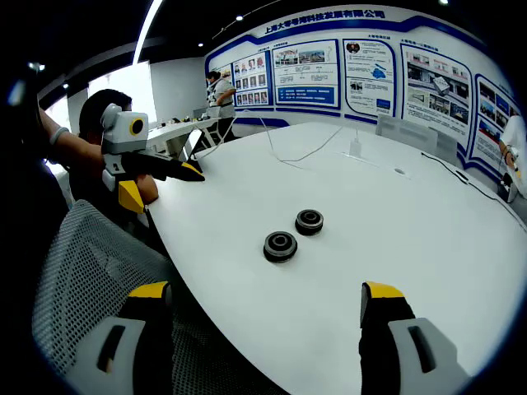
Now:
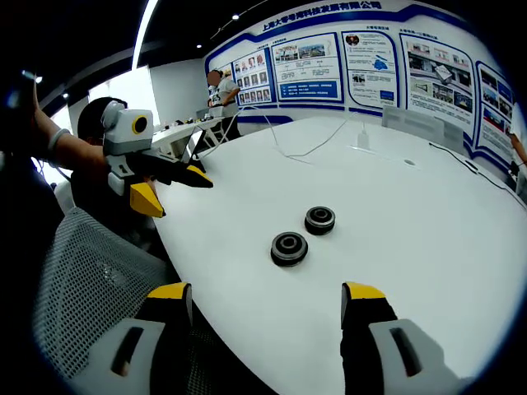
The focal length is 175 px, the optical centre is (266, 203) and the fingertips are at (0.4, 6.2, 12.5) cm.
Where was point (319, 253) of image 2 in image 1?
[308, 252]
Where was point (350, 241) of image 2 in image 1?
[338, 242]
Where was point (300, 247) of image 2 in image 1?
[290, 245]
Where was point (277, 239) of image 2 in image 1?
[269, 237]
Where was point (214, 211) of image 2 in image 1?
[209, 209]
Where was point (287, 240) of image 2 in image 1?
[279, 238]
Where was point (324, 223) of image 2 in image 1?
[313, 224]
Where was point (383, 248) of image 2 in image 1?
[368, 249]
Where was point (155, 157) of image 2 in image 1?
[149, 156]
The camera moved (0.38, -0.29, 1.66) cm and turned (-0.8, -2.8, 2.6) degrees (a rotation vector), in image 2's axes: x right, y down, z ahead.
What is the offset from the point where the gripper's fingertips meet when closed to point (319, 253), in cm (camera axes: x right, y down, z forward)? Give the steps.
Match in image 1: (308, 252)
Lens distortion: small
With the camera's turn undone = (308, 252) rotated by (0.8, 2.8, -2.6) degrees = (319, 248)
Shift in y = 248 - 253 = -5 px, too small to triangulate
Depth ≈ 20.5 cm
Right of the camera ≈ 6.6 cm
Down from the camera ≈ 6.3 cm
Offset = (right, down, depth) - fingertips = (6.6, 6.3, 20.5) - (0.4, 6.2, 12.5) = (6.2, 0.1, 8.0) cm
Between the fingers? no
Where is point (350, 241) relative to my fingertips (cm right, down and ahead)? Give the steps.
Match in image 1: (338, 242)
Lens distortion: small
With the camera's turn undone = (338, 242) rotated by (0.8, 2.8, -2.6) degrees = (350, 237)
Shift in y = 237 - 241 = -4 px, too small to triangulate
Depth ≈ 21.1 cm
Right of the camera ≈ 11.2 cm
Down from the camera ≈ 5.1 cm
Offset = (right, down, depth) - fingertips = (11.2, 5.1, 21.1) - (0.4, 6.2, 12.5) = (10.8, -1.1, 8.6) cm
Between the fingers? no
